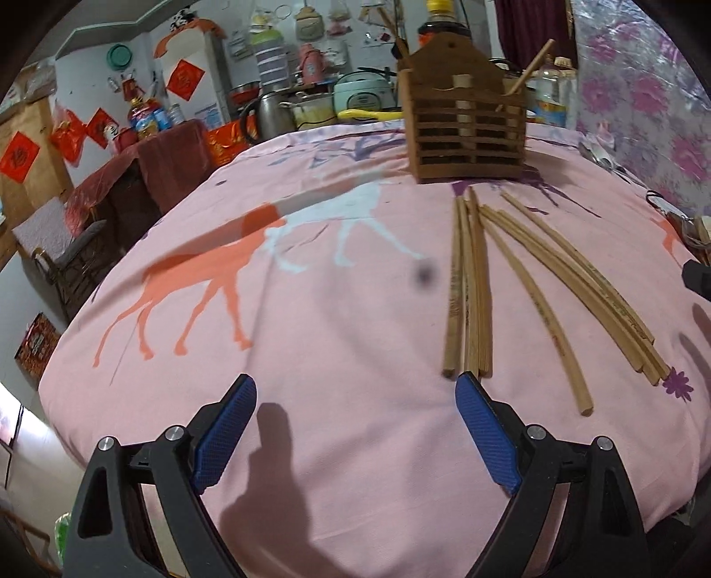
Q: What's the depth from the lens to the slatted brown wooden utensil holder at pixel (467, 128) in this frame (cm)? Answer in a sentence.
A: The camera sees the slatted brown wooden utensil holder at pixel (467, 128) at a depth of 24.1 centimetres.
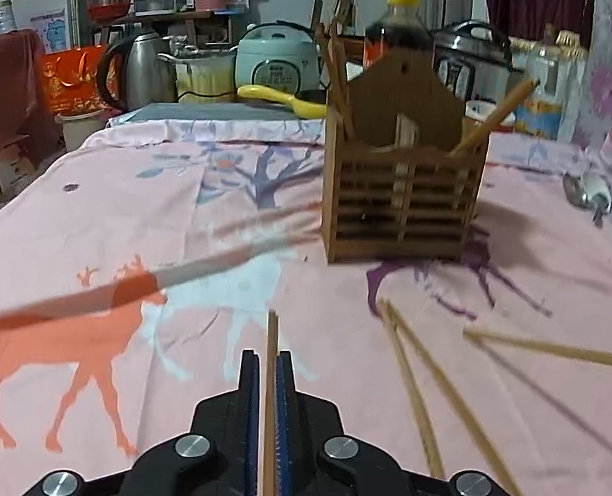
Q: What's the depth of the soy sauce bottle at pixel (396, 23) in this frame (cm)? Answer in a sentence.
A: The camera sees the soy sauce bottle at pixel (396, 23) at a depth of 38.4 centimetres.
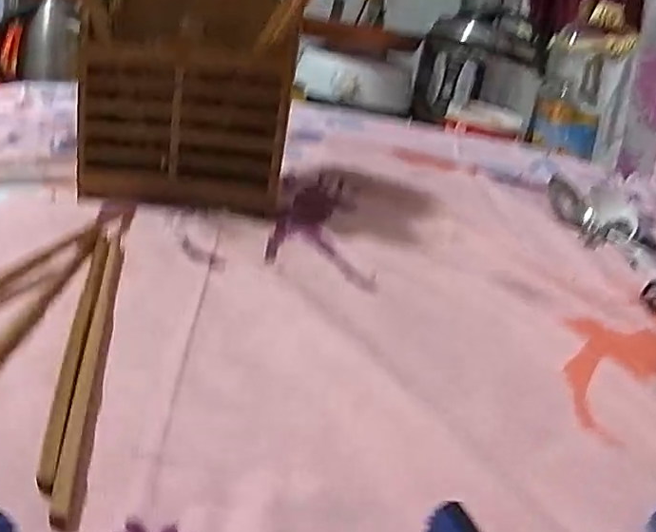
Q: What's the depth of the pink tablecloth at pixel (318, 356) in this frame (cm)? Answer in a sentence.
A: The camera sees the pink tablecloth at pixel (318, 356) at a depth of 24.8 centimetres.
